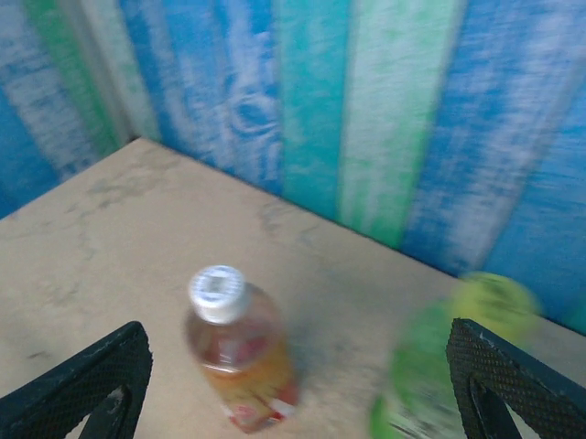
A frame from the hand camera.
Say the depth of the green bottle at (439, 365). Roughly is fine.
17 cm

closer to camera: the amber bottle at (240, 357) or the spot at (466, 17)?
The amber bottle at (240, 357)

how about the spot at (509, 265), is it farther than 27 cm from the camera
Yes

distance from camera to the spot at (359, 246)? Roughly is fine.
46 cm

